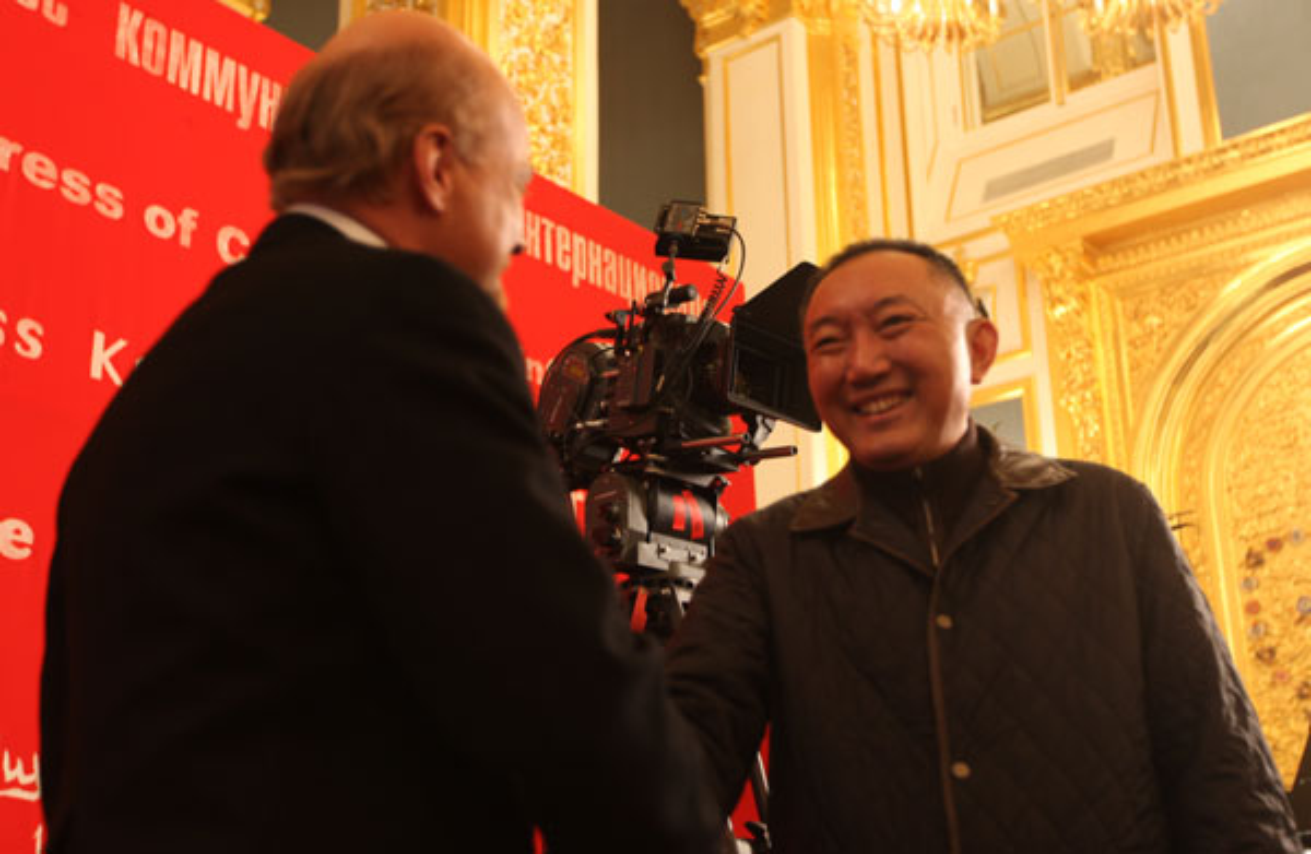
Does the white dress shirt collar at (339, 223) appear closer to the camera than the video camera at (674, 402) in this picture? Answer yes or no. yes
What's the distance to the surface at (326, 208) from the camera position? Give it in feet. 5.4
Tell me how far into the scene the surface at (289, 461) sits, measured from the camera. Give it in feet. 5.0
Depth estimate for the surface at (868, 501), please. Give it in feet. 7.2
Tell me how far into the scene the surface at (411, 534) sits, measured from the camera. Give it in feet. 4.9
